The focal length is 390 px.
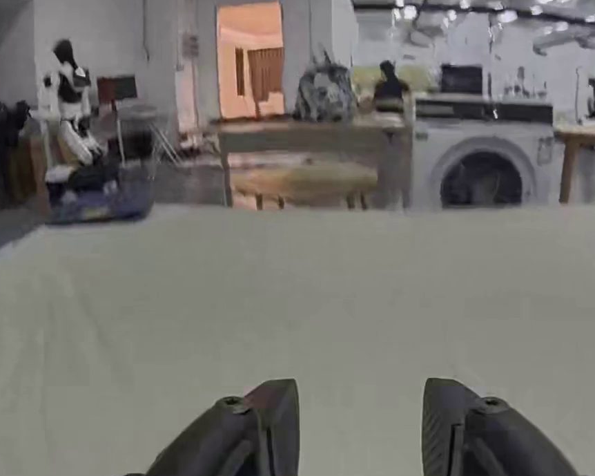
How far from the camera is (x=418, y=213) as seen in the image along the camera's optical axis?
0.978 meters

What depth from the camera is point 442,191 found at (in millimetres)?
1468

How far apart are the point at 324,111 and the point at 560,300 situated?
51.45 inches

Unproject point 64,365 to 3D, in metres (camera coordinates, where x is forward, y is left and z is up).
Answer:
(0.442, 0.304, -0.166)

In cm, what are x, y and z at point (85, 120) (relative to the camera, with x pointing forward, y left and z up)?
(334.4, 205.4, 106.9)

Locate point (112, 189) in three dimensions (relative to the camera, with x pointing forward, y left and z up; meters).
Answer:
(3.539, 1.788, 0.435)

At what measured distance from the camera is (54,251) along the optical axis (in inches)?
30.54

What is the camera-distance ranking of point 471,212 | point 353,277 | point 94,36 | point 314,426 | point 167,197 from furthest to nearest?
point 94,36 > point 167,197 > point 471,212 > point 353,277 > point 314,426

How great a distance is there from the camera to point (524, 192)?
1.394 m

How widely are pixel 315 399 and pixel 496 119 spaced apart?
4.295ft

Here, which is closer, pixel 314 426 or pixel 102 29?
pixel 314 426

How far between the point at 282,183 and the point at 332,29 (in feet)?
15.983

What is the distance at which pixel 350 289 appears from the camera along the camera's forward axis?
2.052 ft

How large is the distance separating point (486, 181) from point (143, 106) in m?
5.424

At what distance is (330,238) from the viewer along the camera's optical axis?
0.842 metres

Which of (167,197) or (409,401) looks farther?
(167,197)

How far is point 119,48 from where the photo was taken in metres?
5.142

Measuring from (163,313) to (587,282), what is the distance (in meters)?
0.700

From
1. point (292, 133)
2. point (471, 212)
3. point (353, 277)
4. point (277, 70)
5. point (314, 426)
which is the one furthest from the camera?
point (277, 70)

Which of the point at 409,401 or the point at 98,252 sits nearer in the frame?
the point at 409,401

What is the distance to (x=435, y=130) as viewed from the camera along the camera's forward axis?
4.478 ft

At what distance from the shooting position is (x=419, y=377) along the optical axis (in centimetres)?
42.0

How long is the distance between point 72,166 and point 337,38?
4.684 metres
